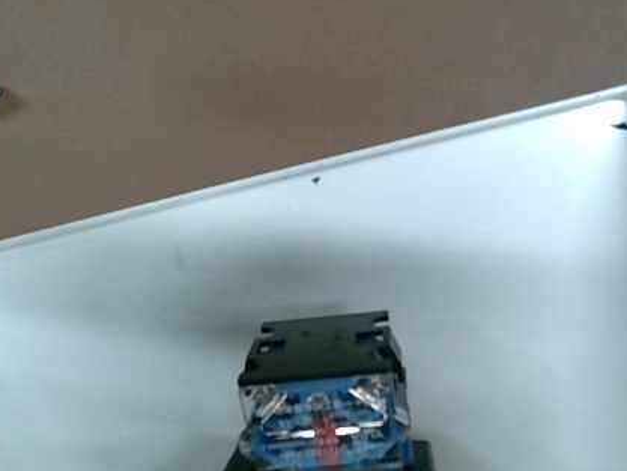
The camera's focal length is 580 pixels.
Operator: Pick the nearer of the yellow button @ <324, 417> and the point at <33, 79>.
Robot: The yellow button @ <324, 417> is closer to the camera.
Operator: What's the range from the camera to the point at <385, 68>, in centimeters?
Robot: About 37.9 cm from the camera.
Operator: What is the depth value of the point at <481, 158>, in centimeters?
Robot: About 14.2 cm from the camera.
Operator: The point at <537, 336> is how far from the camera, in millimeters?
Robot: Depth: 151 mm.
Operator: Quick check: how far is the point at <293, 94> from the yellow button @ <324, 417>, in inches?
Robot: That's roughly 12.1 in.
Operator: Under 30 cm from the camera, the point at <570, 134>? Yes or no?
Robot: yes
